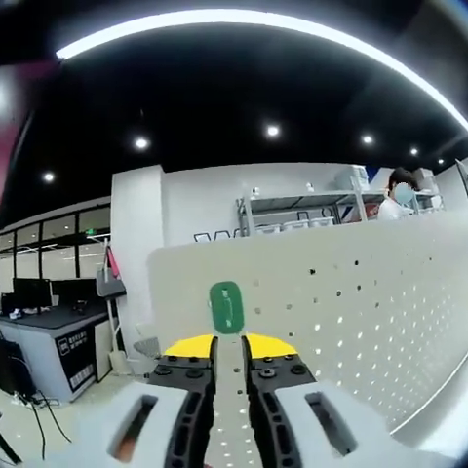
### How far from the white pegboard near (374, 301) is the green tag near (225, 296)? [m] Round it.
About 0.16 m

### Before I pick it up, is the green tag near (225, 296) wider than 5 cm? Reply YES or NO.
NO

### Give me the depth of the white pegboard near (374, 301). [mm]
About 166 mm

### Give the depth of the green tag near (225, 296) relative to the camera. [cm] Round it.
About 16 cm

